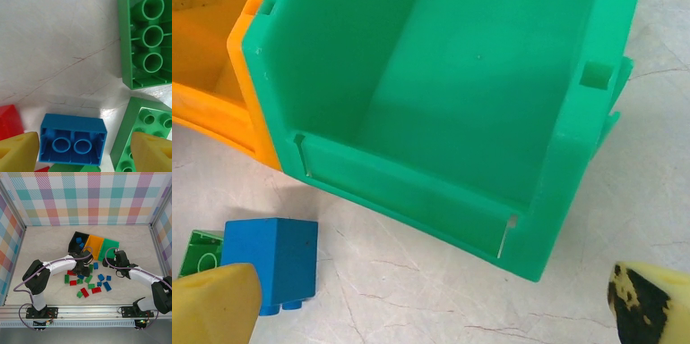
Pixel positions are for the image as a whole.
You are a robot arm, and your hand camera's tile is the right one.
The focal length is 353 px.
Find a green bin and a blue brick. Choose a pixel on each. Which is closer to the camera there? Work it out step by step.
Green bin: at (415, 192), depth ≈ 13.1 cm
Blue brick: at (275, 259), depth ≈ 15.9 cm
Compare the depths: 13.1 < 15.9
Closer: green bin
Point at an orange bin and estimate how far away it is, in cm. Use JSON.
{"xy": [190, 104], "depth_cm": 18.4}
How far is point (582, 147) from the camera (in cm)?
8.4
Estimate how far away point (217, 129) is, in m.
0.185
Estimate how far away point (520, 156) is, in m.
0.161
